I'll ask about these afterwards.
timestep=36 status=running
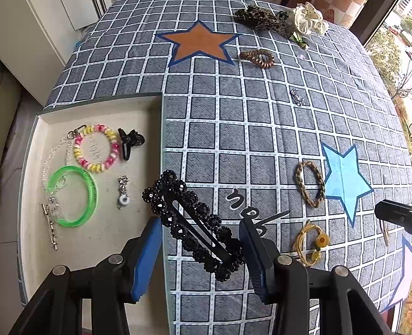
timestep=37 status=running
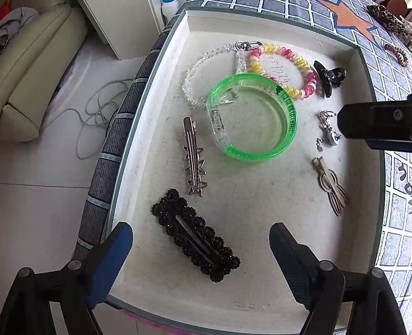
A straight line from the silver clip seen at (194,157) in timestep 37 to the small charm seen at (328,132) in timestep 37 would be 126 mm long.
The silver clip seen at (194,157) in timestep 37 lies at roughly 156 mm from the camera.
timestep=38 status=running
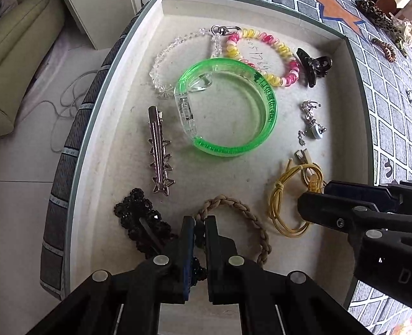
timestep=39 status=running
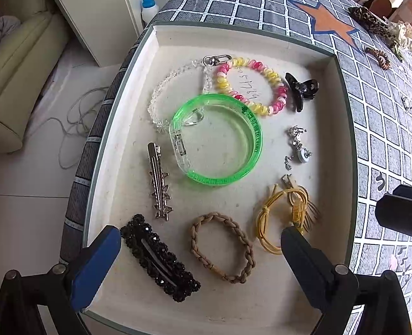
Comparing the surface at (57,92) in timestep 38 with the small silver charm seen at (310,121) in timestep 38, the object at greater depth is the surface at (57,92) in timestep 38.
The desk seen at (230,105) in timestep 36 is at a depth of 271 mm.
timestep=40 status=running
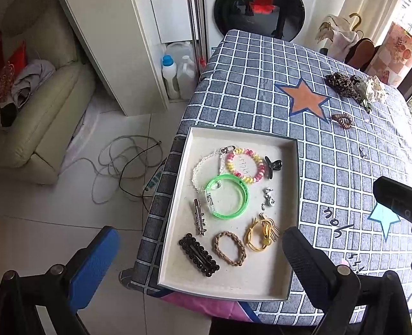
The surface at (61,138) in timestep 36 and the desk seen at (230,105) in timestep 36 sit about 257 mm from each other.
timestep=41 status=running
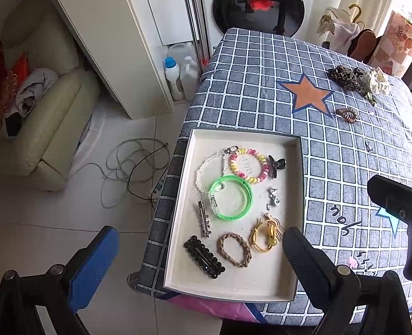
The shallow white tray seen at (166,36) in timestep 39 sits 187 mm from the camera.
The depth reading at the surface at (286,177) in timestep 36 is 245 mm.
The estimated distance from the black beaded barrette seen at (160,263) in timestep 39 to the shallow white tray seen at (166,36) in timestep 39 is 232 mm.
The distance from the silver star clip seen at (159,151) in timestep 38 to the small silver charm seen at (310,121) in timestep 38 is 125 mm.
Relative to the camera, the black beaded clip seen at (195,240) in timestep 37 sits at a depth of 143 mm.
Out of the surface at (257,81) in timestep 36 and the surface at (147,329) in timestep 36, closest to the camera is the surface at (147,329) in timestep 36.
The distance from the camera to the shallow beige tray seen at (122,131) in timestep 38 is 144 mm.
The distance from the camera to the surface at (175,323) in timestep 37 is 109 mm.
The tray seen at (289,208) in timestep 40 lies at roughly 328 mm from the camera.
